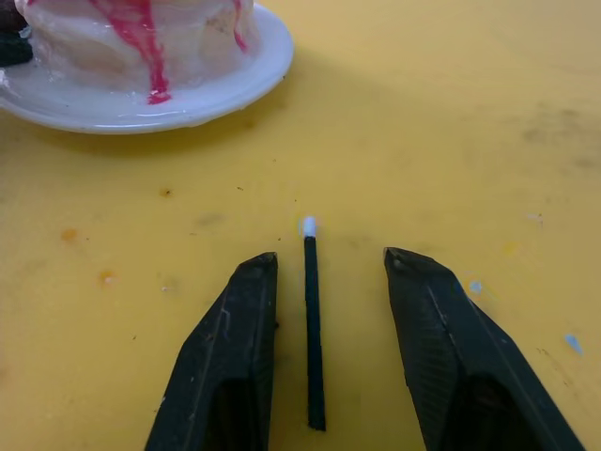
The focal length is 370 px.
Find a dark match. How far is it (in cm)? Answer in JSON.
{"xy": [312, 328], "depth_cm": 9.3}
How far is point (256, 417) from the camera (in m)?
0.063
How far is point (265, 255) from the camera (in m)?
0.101
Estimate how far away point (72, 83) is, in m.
0.128
